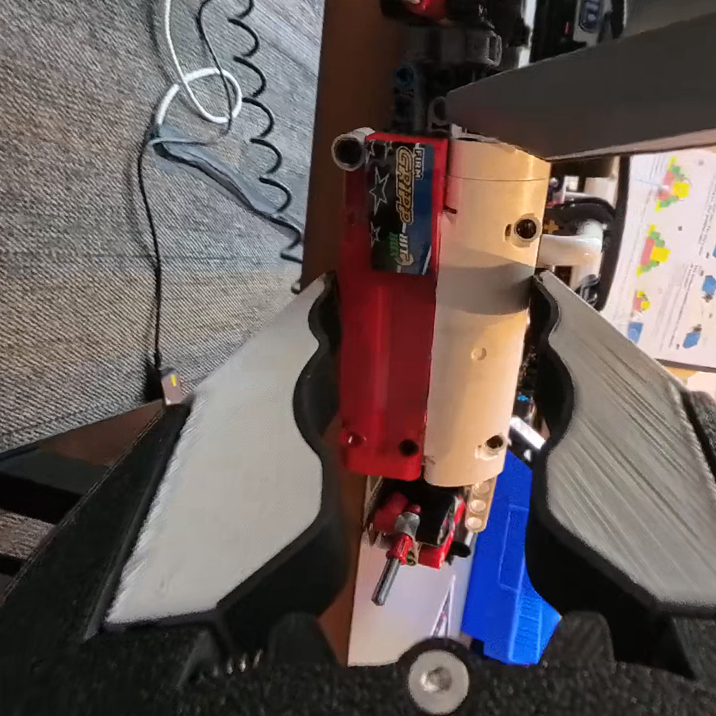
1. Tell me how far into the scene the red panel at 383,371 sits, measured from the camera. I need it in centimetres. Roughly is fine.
14 cm
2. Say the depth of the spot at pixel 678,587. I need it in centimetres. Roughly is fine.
6 cm
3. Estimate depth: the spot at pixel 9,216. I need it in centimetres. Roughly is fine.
79 cm
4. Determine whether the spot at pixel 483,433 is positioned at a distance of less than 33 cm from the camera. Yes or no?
yes
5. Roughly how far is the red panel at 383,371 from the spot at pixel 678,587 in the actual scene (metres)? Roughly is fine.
0.09 m
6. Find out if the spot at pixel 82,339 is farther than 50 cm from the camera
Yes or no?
yes
